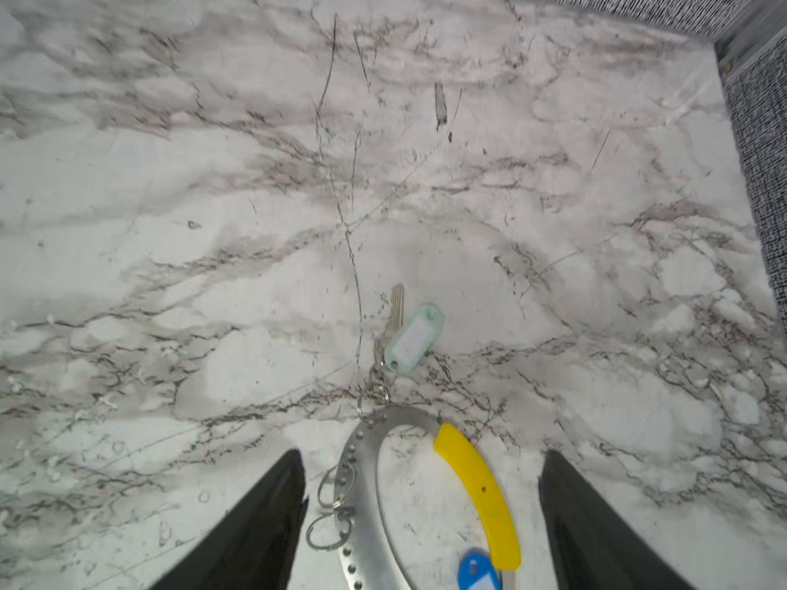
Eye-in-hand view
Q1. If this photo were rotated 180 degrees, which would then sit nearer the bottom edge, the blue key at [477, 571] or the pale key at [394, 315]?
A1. the pale key

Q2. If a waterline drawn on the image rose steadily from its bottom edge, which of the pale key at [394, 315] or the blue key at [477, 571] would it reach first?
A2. the blue key

